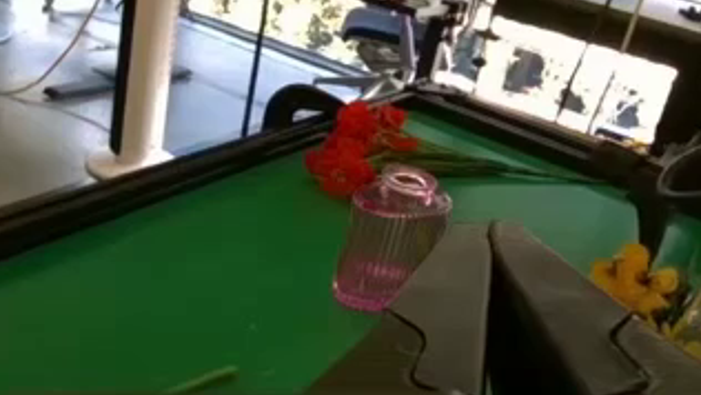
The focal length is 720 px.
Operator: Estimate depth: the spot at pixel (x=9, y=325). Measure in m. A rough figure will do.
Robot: About 0.37 meters from the camera.
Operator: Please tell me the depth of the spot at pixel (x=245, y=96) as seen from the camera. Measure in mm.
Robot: The spot at pixel (x=245, y=96) sits about 3228 millimeters away.
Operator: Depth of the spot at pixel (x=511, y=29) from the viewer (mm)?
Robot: Maybe 1241 millimeters.
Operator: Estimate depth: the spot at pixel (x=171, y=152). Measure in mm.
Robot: The spot at pixel (x=171, y=152) sits about 2562 millimeters away.
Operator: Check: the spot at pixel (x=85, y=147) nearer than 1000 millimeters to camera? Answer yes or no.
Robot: no
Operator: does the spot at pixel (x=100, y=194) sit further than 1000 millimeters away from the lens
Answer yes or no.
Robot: no
